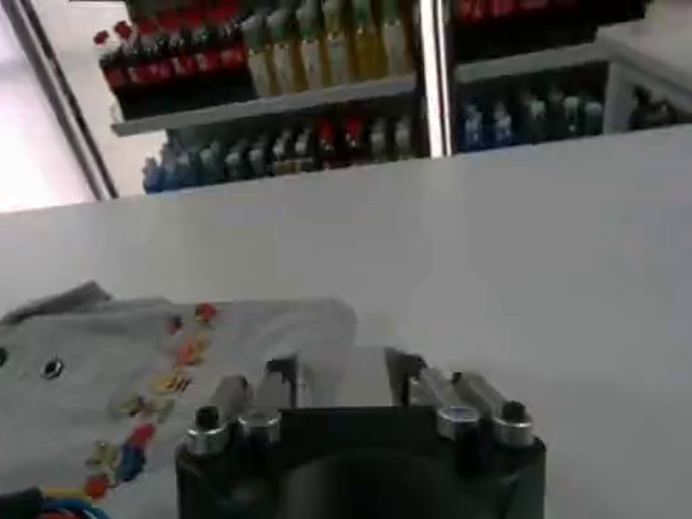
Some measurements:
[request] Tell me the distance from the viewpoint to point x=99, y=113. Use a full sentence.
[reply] The depth of point x=99, y=113 is 1983 millimetres.
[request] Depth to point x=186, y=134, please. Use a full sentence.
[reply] The depth of point x=186, y=134 is 1615 millimetres.
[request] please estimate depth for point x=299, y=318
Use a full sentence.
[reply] Relative to the camera, point x=299, y=318 sits at a depth of 321 millimetres.
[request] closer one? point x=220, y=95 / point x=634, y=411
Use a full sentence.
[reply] Between point x=220, y=95 and point x=634, y=411, the one that comes first in depth is point x=634, y=411.
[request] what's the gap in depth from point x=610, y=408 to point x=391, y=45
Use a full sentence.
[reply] The extra depth of point x=391, y=45 over point x=610, y=408 is 920 millimetres.
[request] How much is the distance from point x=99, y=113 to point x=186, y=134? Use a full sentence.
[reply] In the real scene, point x=99, y=113 and point x=186, y=134 are separated by 658 millimetres, point to point.
